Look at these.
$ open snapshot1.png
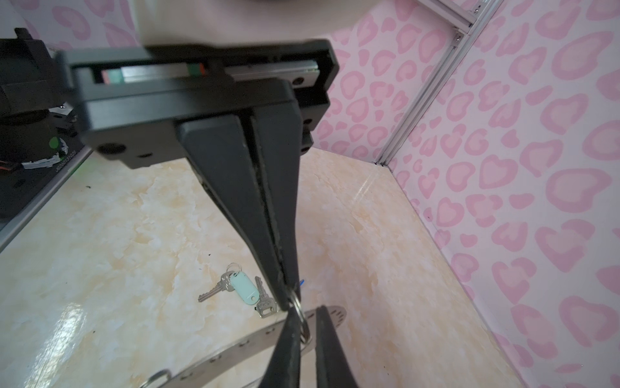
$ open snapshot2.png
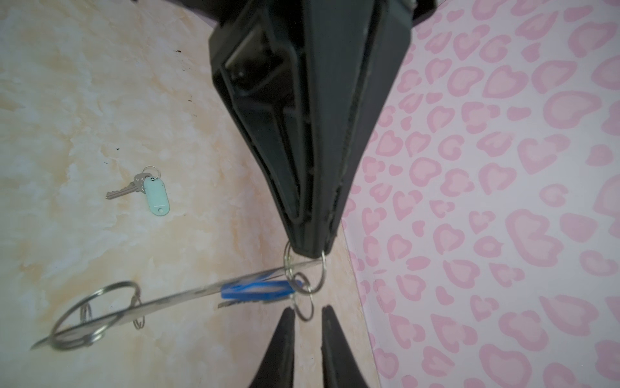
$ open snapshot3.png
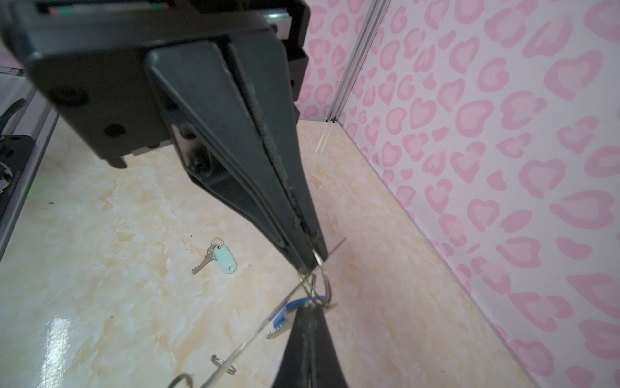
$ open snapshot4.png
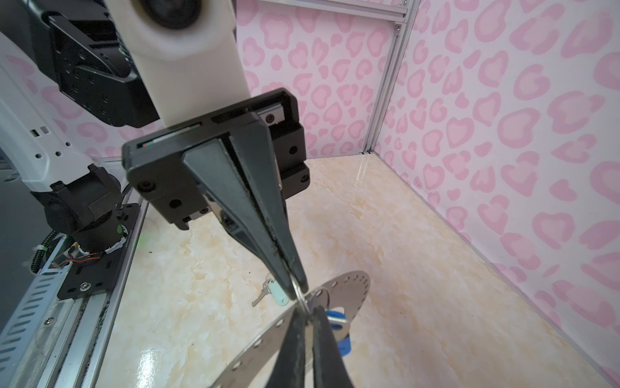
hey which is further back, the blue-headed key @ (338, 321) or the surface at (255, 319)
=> the surface at (255, 319)
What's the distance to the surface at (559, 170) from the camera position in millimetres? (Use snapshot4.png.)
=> 389 millimetres
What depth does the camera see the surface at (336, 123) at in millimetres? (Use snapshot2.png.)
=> 62 millimetres
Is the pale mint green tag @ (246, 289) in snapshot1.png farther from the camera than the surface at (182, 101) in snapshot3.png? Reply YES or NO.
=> YES
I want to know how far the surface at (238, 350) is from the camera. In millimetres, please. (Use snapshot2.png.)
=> 284 millimetres
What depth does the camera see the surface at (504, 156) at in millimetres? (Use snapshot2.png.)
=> 458 millimetres
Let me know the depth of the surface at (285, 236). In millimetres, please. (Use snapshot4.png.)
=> 96 millimetres
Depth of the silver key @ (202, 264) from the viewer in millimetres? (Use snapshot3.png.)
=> 331 millimetres
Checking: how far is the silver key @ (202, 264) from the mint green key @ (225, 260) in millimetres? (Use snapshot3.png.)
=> 32 millimetres
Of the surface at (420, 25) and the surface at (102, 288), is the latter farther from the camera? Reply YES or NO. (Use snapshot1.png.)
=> NO
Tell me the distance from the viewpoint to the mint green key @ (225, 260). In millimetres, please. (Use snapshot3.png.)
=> 345 millimetres
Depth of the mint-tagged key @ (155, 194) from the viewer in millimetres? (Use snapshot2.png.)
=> 275 millimetres
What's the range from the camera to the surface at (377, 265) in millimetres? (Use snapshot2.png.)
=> 579 millimetres
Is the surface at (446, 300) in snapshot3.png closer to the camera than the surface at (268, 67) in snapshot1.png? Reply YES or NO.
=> NO
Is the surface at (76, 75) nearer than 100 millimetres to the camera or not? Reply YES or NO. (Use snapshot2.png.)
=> NO
